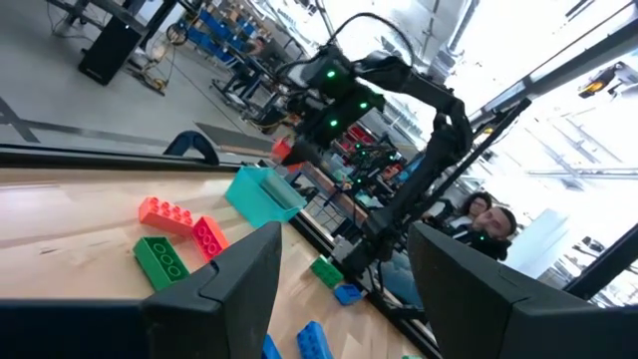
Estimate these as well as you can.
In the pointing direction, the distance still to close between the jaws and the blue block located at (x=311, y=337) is 22.8 cm.
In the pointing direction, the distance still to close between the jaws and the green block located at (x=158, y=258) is 19.9 cm.
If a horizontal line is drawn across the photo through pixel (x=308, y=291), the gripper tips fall above it.
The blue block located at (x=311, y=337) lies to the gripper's left.
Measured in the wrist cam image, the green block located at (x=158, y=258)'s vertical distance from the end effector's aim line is 13.9 cm down.
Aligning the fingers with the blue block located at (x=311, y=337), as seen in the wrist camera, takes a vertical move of 27.7 cm down.
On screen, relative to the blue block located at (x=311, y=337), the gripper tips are higher.
